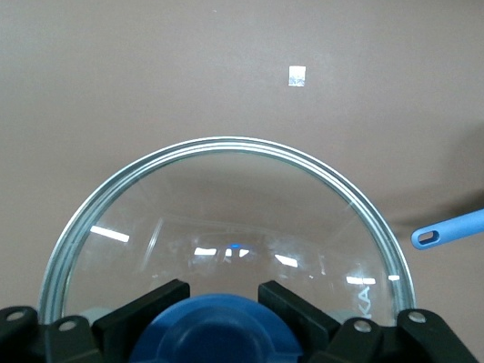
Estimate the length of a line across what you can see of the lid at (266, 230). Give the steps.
True size ≈ 15.9 cm
Edge pixels: (65, 229), (391, 231)
Size in the image = √((391 - 65)² + (231 - 229)²) = 326 px
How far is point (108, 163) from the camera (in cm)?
55.8
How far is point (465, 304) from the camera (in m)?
0.568
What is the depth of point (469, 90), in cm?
53.5
